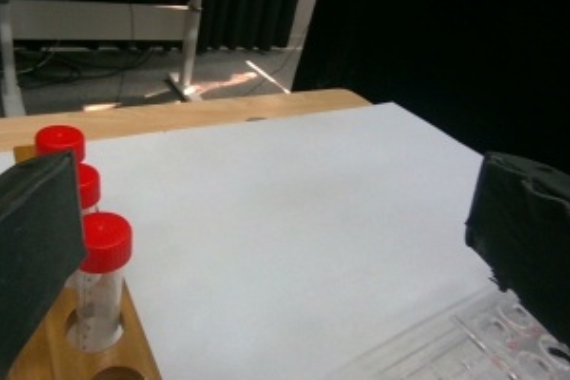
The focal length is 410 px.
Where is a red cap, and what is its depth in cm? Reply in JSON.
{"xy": [109, 232], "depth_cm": 14.1}
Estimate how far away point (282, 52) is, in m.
2.753
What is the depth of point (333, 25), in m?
1.522
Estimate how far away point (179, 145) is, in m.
0.440
